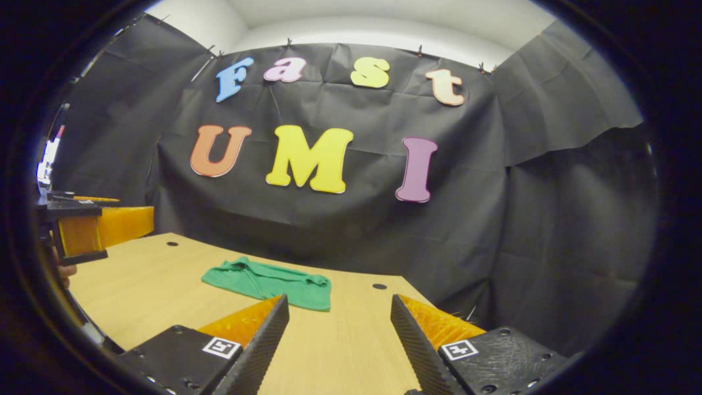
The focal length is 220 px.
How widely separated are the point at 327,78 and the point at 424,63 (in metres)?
0.575

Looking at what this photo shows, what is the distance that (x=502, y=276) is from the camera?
636mm

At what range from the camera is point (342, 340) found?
35.4cm

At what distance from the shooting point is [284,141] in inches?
34.49

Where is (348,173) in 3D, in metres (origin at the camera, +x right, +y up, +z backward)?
(-0.012, 0.113, -0.869)

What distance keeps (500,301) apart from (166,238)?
1472mm

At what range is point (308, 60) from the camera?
94.1 cm

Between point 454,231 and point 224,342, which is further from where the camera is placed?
point 454,231

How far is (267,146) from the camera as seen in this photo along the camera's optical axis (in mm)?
876

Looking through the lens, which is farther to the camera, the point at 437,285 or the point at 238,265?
the point at 437,285

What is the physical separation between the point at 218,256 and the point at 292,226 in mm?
343

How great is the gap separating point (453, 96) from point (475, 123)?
0.205 m

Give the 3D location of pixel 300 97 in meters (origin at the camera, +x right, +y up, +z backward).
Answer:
(-0.239, 0.558, -0.899)

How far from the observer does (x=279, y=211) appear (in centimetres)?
83.8

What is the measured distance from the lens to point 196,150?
2.758ft

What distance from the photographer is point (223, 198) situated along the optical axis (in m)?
0.822

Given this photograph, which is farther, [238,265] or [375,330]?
[238,265]

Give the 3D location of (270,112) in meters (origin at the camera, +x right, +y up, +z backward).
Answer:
(-0.385, 0.474, -0.892)

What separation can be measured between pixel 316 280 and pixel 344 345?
335 millimetres

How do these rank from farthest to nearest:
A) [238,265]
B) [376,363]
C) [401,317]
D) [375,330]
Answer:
[238,265] > [375,330] > [376,363] > [401,317]

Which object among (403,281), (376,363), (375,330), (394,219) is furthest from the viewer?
(394,219)

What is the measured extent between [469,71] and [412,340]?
56.53 inches

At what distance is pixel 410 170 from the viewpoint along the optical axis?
850 millimetres
